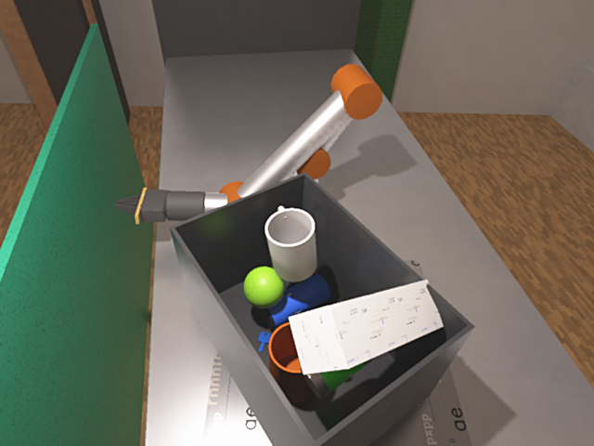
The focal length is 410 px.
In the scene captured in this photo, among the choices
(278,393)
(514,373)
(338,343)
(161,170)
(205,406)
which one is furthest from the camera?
(161,170)

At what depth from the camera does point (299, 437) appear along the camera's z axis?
448 mm

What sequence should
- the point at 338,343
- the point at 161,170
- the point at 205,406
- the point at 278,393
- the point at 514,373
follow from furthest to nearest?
the point at 161,170 → the point at 514,373 → the point at 205,406 → the point at 278,393 → the point at 338,343

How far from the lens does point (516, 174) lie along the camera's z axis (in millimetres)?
2507

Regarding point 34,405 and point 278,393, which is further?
point 34,405

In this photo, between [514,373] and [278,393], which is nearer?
[278,393]

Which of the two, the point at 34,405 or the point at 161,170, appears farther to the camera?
the point at 161,170

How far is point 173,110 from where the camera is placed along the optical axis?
1.30m

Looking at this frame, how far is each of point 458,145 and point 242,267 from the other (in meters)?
2.32

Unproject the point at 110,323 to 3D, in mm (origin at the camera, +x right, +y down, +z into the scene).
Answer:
(-553, 299, 1210)

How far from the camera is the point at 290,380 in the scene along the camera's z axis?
0.61m

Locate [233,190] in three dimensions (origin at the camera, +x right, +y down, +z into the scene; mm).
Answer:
(-134, -69, 857)

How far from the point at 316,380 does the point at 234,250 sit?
29.8 cm

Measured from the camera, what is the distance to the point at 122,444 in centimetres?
119.0

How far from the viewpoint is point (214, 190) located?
3.381ft

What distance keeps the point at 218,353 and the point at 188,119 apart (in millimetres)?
800

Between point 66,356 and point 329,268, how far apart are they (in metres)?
0.60

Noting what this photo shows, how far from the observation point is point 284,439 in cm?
52.4

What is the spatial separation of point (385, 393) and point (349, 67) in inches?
23.70

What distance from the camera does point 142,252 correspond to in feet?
5.75

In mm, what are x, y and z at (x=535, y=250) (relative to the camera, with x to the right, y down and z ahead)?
(1211, 139, 2063)

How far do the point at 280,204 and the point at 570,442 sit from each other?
0.60 m

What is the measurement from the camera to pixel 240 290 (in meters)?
0.82
